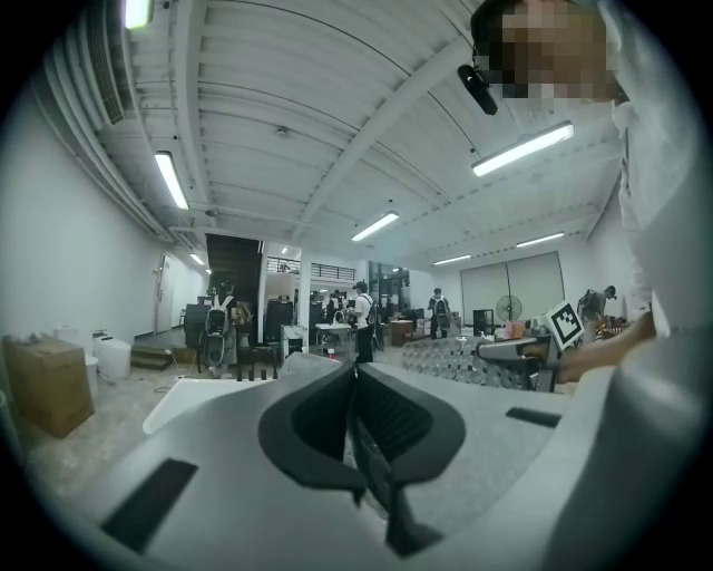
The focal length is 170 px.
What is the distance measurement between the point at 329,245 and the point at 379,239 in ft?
4.143

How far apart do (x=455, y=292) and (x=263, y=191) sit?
20.178ft

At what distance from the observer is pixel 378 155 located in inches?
65.76

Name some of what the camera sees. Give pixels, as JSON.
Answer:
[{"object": "mat", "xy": [461, 356]}]

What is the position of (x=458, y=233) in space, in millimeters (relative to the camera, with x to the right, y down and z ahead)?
(2459, -1159, 3537)

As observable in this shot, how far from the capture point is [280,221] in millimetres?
3076

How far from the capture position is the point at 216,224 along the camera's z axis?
2651 millimetres

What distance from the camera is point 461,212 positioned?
2.693 meters

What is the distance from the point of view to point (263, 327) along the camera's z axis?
3340 millimetres

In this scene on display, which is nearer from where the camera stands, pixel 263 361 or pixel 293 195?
pixel 293 195

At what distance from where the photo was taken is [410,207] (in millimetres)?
2720

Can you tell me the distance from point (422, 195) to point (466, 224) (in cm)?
152.8

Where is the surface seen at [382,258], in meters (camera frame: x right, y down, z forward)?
(0.813, -0.712, 4.850)

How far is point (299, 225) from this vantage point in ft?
10.126

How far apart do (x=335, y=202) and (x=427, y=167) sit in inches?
57.93

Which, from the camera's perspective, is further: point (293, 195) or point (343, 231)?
point (343, 231)

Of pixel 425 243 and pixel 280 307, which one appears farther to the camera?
pixel 425 243

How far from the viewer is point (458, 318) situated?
17.441ft
